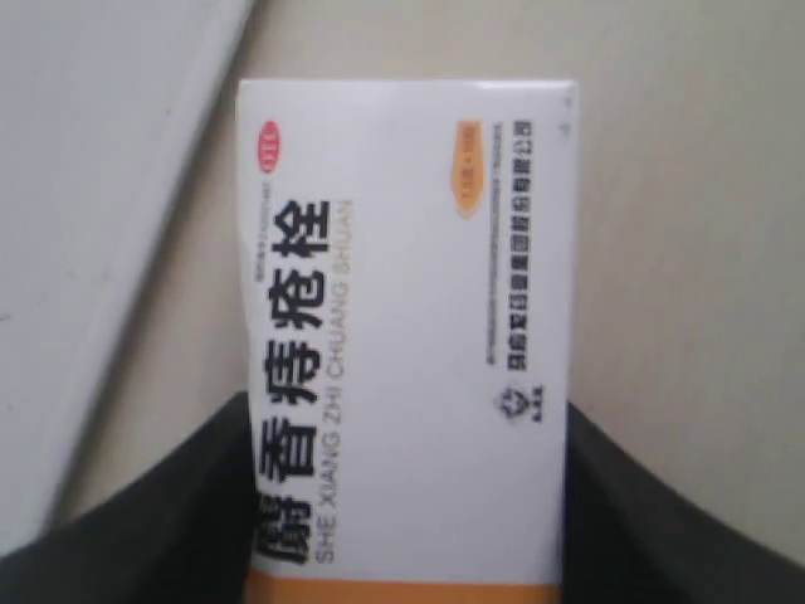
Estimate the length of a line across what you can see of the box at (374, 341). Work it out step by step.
Actual size ≈ 4.5 cm
Edge pixels: (249, 341), (570, 341)
Size in the image = 570 - 249 = 321 px
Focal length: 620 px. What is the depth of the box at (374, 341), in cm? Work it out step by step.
Distance from the camera = focal length * actual size / size in the image = 620 * 4.5 / 321 = 8.7 cm
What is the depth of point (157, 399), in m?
0.140
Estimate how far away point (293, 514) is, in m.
0.076
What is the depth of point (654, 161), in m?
0.124
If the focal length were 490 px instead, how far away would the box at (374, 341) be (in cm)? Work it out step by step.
Distance from the camera = focal length * actual size / size in the image = 490 * 4.5 / 321 = 6.9 cm
